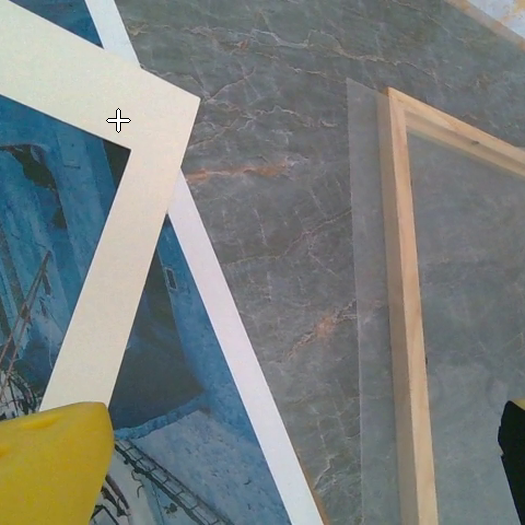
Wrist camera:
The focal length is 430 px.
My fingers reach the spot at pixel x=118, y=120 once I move 9.6 cm to the left, 4.2 cm up and 15.8 cm forward.
